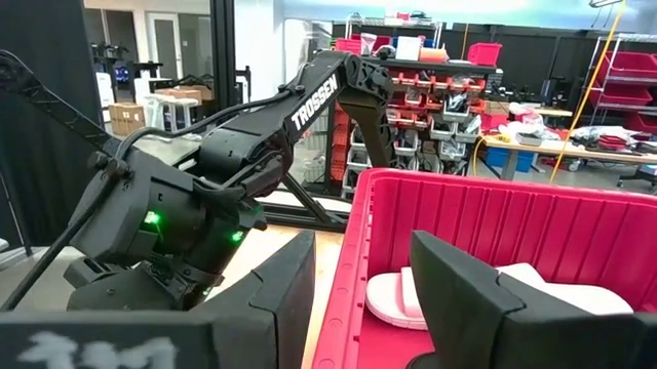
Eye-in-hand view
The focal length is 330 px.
point (42,34) depth from viewpoint: 164 cm.
far object point (632,69) vs point (429,86): Point (632,69).
point (379,176) z distance from camera: 51 cm.
